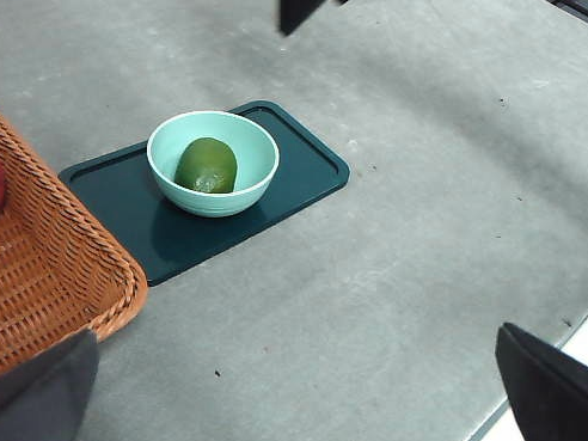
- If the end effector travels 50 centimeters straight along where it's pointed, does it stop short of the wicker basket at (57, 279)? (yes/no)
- No
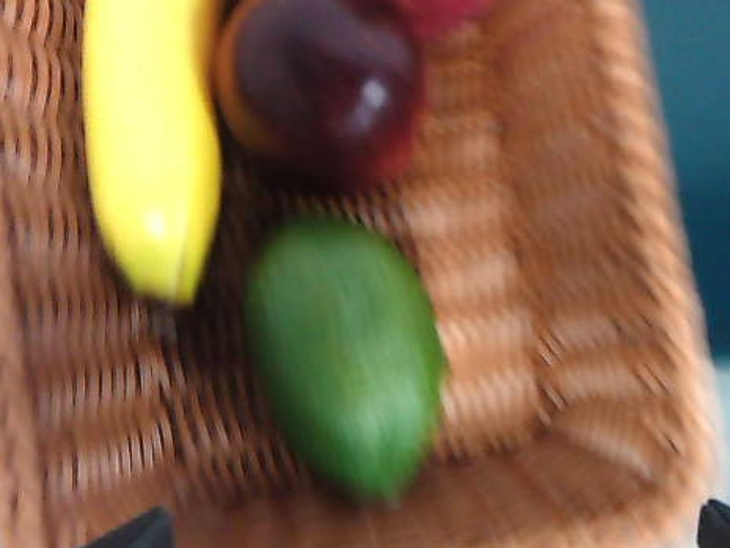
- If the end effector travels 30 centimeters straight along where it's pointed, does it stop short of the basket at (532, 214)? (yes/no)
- No
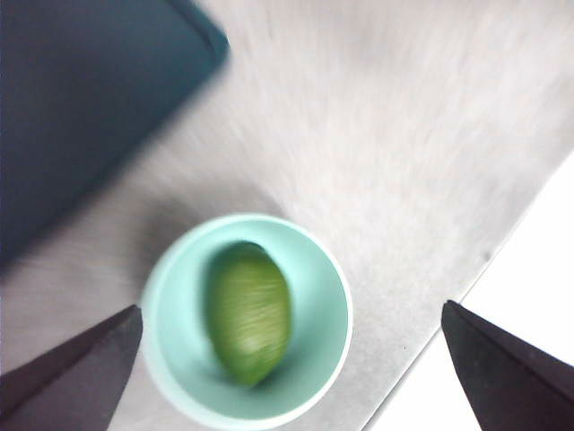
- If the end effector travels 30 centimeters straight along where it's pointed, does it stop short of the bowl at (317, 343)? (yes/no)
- No
